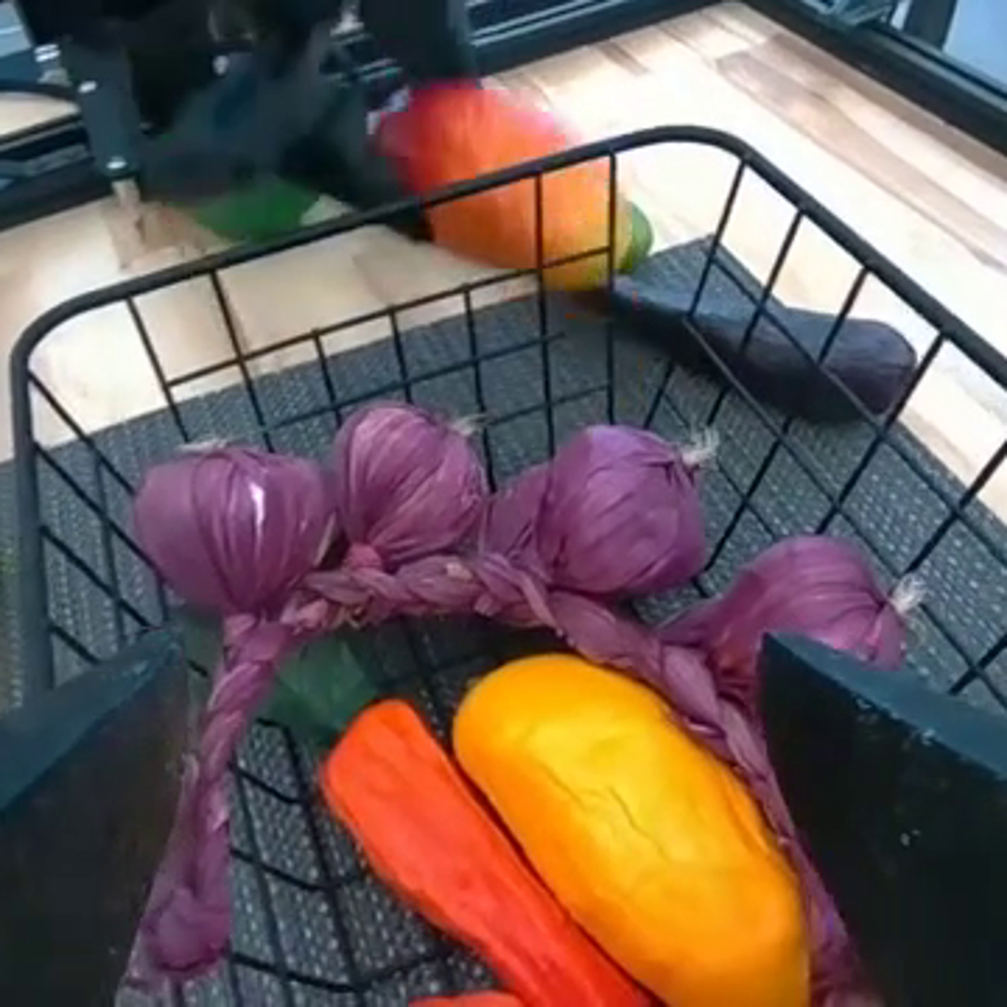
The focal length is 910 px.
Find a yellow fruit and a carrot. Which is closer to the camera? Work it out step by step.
Yellow fruit: at (636, 798), depth ~ 21.5 cm
Carrot: at (451, 837), depth ~ 24.1 cm
Comparison: 21.5 < 24.1
Answer: yellow fruit
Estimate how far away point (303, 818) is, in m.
0.28
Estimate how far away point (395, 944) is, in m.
0.26
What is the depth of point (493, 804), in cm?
24.1
